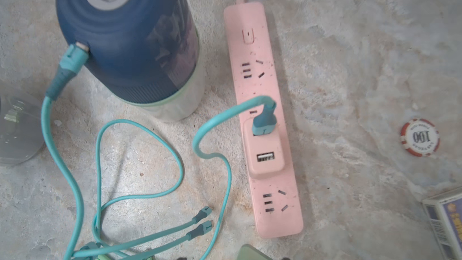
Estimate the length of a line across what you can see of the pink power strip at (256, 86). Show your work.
True size ≈ 23.2 cm
Edge pixels: (243, 3), (281, 236)
Apparent size = √((281 − 243)² + (236 − 3)²) = 236 px
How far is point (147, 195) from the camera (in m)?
0.210
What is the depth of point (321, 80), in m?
0.228
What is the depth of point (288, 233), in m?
0.179
